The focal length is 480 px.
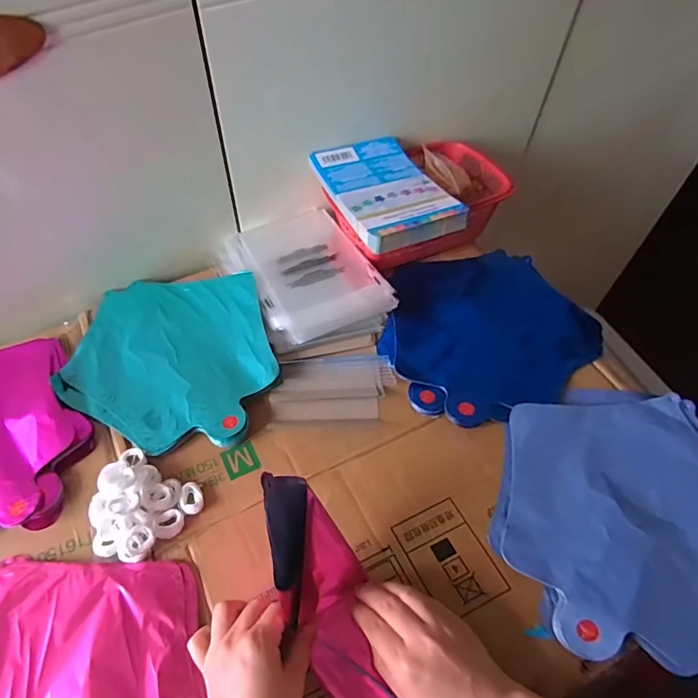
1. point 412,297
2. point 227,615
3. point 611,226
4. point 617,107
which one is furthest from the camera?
point 611,226

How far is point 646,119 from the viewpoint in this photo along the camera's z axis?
1183 millimetres

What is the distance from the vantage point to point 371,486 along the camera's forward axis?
45.9 cm

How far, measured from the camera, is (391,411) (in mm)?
503

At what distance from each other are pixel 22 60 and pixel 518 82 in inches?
24.10

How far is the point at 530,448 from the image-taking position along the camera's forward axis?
48.3cm

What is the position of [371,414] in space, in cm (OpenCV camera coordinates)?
(2.2, 7.1, 50.2)

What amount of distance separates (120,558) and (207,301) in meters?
0.309

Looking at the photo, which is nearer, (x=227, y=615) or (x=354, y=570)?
(x=227, y=615)

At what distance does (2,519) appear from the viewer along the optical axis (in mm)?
403

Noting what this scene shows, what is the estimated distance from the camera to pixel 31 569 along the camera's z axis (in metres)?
0.386

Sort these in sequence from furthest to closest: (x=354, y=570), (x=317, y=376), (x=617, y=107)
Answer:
(x=617, y=107) → (x=317, y=376) → (x=354, y=570)

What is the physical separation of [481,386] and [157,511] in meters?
0.348

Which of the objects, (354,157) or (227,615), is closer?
(227,615)

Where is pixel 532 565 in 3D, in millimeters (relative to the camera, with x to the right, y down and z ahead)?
(157, 189, 417)

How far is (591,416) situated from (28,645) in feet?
1.826

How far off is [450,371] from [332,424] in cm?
14.2

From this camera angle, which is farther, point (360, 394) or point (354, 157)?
point (354, 157)

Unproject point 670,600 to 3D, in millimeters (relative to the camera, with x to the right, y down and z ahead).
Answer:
(266, 212, 412)

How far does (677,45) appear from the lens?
1.068 metres

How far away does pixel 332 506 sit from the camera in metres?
0.446

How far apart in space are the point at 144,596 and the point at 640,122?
135.0 cm

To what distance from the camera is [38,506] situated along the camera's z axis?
1.377 feet
